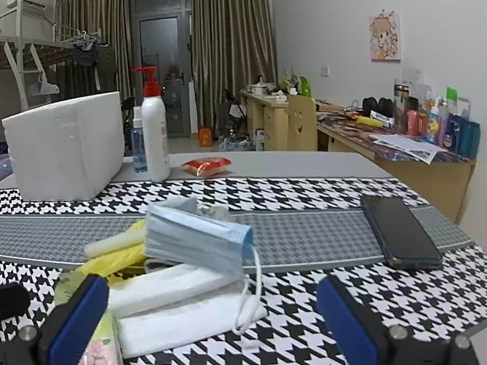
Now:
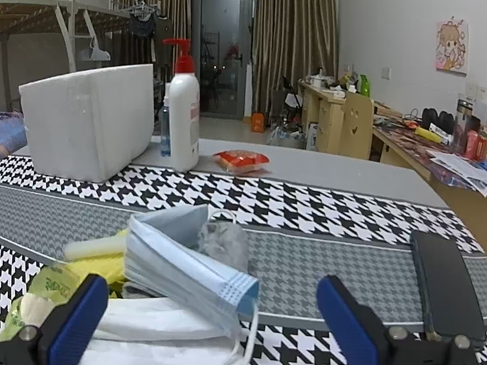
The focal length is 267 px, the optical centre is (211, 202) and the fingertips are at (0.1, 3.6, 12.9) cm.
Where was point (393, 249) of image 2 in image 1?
[347, 212]
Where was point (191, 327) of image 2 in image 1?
[210, 279]
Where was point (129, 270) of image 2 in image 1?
[149, 249]
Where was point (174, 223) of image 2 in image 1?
[180, 208]
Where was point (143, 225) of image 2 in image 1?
[161, 208]
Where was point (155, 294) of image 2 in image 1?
[172, 263]
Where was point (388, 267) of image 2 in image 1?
[345, 224]
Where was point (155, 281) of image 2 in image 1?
[173, 251]
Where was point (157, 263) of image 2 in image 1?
[177, 233]
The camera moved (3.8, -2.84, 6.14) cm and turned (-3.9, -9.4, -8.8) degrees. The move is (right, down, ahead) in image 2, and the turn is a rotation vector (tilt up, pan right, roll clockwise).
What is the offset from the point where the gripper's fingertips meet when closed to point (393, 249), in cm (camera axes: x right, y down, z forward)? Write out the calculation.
Same point in image 1: (347, 212)
Lens distortion: too large to triangulate
Depth ≈ 24.4 cm
Right of the camera ≈ 20.3 cm
Down from the camera ≈ 5.3 cm
From the fingertips = (right, down, depth) − fingertips = (20.3, 5.3, 24.4) − (0.1, 3.6, 12.9) = (20.2, 1.7, 11.5) cm
Between the fingers? no
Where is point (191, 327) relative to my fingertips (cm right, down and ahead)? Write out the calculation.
Same point in image 1: (210, 279)
Lens distortion: too large to triangulate
Depth ≈ 15.3 cm
Right of the camera ≈ -1.2 cm
Down from the camera ≈ 7.8 cm
From the fingertips = (right, down, depth) − fingertips = (-1.2, 7.8, 15.3) − (0.1, 3.6, 12.9) = (-1.3, 4.2, 2.4) cm
Between the fingers? no
